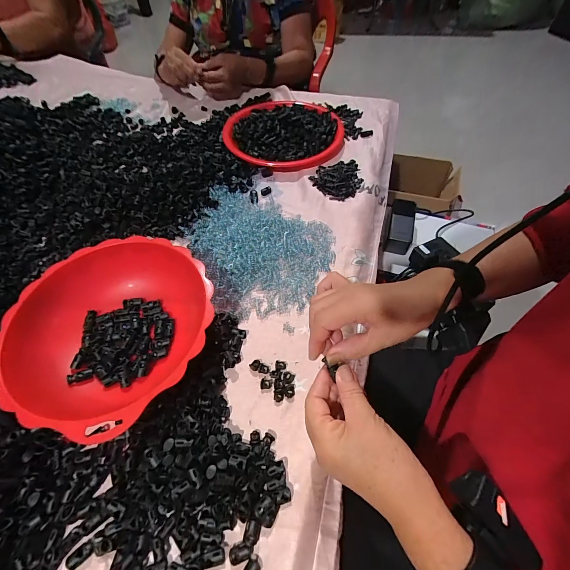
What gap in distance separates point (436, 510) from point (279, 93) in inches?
35.42

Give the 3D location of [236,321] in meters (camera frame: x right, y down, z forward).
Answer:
(-0.069, 0.052, 0.424)

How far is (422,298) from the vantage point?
290 millimetres

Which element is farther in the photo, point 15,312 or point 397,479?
point 15,312

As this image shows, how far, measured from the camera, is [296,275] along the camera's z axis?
46.5cm

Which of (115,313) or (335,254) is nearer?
(115,313)

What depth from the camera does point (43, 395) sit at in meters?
0.334

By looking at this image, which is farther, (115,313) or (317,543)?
(115,313)

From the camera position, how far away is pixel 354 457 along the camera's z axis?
24.2cm

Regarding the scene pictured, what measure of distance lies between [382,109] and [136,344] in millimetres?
763

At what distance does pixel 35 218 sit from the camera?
1.767 ft

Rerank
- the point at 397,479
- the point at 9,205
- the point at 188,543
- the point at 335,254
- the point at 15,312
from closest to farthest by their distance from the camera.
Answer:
the point at 397,479
the point at 188,543
the point at 15,312
the point at 335,254
the point at 9,205

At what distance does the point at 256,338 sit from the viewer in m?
0.413

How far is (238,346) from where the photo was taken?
40.1cm

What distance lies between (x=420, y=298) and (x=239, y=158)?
0.473 metres

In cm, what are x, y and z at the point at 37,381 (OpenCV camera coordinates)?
(-28.6, 11.1, 34.5)

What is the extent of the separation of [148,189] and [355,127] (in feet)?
1.600

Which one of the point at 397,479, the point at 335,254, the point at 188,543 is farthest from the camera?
the point at 335,254

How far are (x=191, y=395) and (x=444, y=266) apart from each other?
0.323 meters

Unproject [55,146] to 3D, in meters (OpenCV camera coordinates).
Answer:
(-0.492, -0.297, 0.643)

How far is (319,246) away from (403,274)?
0.846 feet

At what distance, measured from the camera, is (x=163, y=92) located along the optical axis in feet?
2.736

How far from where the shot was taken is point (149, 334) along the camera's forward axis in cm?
41.2
